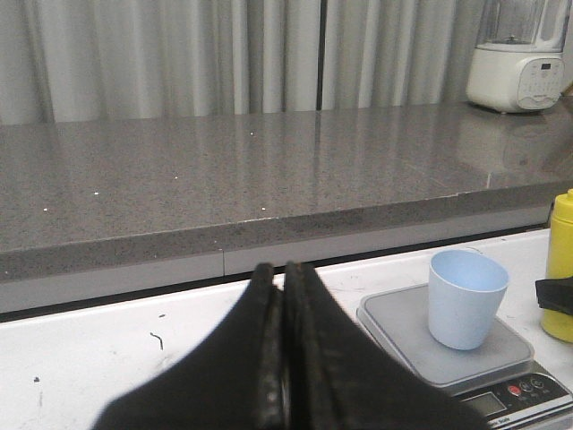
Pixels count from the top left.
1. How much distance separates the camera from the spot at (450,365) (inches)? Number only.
17.3
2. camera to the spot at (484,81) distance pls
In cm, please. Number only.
124.3
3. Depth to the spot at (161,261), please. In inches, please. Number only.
23.0
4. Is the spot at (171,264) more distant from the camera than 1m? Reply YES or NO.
NO.
